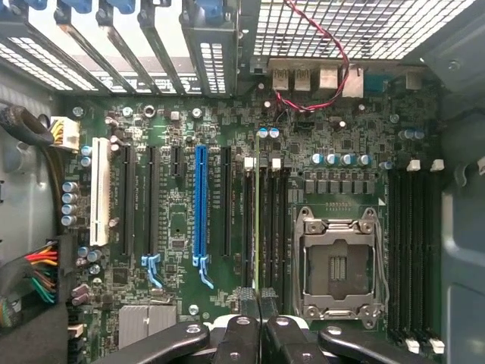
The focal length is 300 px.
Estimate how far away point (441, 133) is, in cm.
25.6
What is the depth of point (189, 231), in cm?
25.0
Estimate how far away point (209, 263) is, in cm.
24.9
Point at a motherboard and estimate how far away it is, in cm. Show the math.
Location: (202, 200)
Edges: (72, 231), (421, 205)
Size in the image = sqrt((421 - 72)**2 + (231 - 205)**2) = 350 px
Actual size ~ 29.6 cm
Depth = focal length * actual size / size in the image = 300 * 29.6 / 350 = 25.4 cm
